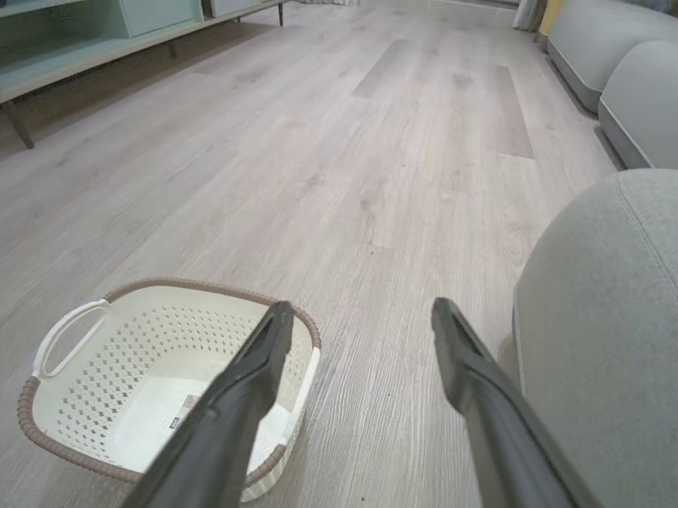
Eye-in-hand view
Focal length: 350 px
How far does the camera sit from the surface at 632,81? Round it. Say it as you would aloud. One hundred fourteen centimetres.
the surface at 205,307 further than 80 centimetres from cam No.
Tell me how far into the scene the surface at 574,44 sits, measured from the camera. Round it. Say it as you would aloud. One hundred seventy-two centimetres.
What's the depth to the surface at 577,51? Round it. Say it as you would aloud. One hundred sixty-five centimetres.
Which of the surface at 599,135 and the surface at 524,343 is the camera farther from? The surface at 599,135.
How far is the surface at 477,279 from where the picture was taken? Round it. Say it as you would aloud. Seventy-four centimetres.
